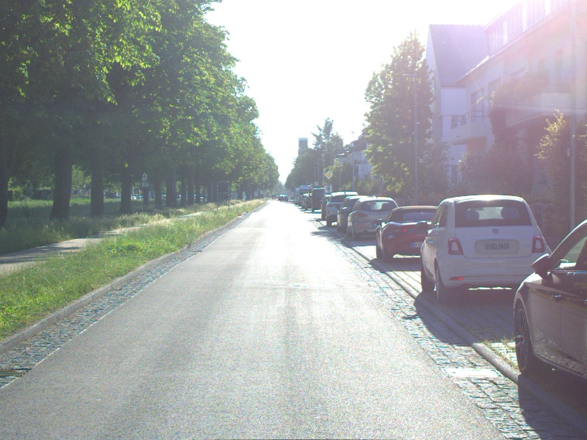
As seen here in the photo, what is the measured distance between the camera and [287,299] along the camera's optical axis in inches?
717

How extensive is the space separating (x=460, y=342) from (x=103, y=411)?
5508 millimetres

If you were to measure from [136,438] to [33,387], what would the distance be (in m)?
2.47

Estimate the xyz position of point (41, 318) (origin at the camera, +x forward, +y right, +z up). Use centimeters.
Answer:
(1485, -298, -116)

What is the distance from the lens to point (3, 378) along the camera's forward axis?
1123 centimetres

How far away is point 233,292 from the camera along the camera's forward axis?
19433mm

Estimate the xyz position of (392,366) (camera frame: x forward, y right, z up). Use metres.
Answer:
(11.70, 0.92, -1.36)

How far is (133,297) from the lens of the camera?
756 inches

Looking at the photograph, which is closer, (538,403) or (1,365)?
(538,403)

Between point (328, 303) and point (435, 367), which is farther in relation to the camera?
point (328, 303)

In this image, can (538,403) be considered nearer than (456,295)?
Yes

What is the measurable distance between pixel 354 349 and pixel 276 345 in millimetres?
819

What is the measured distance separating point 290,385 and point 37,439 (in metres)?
2.66

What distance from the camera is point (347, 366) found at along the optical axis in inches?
457

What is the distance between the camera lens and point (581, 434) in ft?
27.8

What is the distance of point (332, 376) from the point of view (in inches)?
433

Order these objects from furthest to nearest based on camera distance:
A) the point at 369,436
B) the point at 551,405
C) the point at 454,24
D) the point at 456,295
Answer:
the point at 454,24
the point at 456,295
the point at 551,405
the point at 369,436

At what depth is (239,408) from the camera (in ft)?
30.1

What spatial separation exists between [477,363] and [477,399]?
2.21m

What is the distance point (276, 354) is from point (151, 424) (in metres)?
3.83

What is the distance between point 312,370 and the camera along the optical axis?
37.2 feet

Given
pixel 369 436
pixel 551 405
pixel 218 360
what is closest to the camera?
pixel 369 436

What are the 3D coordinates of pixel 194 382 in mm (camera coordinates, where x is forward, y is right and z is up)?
(10689, -842, -1373)
